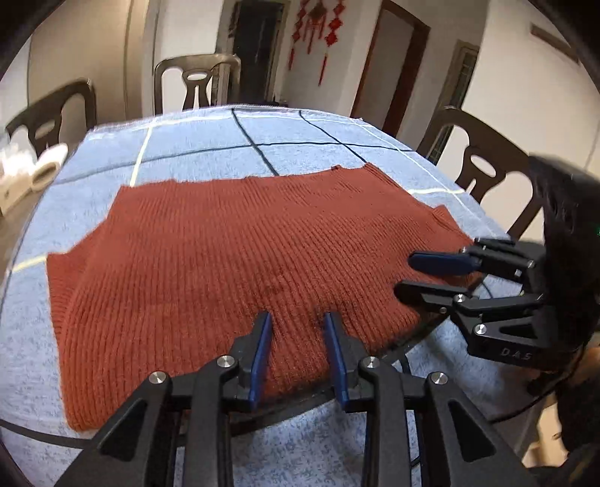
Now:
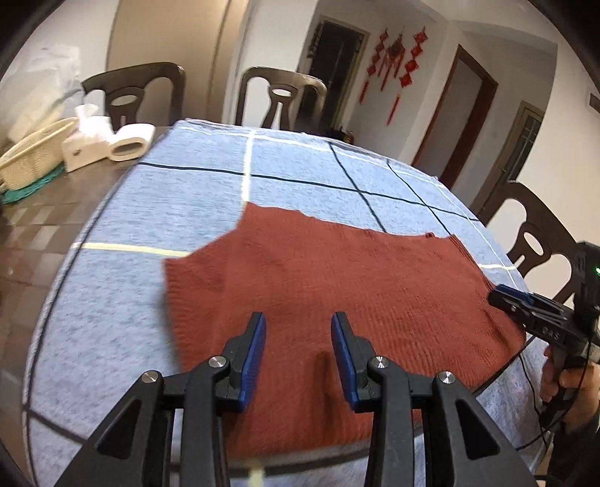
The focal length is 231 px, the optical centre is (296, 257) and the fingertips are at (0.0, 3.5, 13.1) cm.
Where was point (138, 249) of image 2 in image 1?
[44, 258]
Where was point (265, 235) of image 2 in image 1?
[131, 212]
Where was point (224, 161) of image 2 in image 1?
[122, 156]
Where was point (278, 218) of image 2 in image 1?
[148, 192]
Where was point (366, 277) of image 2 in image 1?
[242, 224]
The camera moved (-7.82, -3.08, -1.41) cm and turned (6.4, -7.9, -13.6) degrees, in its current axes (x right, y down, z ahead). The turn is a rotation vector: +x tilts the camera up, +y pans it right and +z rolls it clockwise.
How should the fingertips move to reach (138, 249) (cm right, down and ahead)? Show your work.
In image 1: (44, 258)
Lens distortion: too large to triangulate
Estimated depth ≈ 16.1 cm
Right of the camera ≈ -13.2 cm
Down from the camera ≈ -0.7 cm
Offset = (right, down, depth) - fingertips = (-13.2, -0.7, 16.1) - (0.0, 3.5, 13.1) = (-13.2, -4.2, 3.0) cm
Would the fingertips close on that exact spot? no
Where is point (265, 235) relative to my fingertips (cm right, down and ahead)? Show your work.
In image 1: (131, 212)
Lens distortion: too large to triangulate
Estimated depth ≈ 19.2 cm
Right of the camera = (x - centre x) * depth / focal length = (265 - 296) * 19.2 / 231 = -2.6 cm
Down from the camera = (y - centre y) * depth / focal length = (235 - 257) * 19.2 / 231 = -1.8 cm
Offset = (right, down, depth) - fingertips = (-2.6, -1.8, 19.2) - (0.0, 3.5, 13.1) = (-2.6, -5.3, 6.1) cm
Would the fingertips close on that exact spot? no
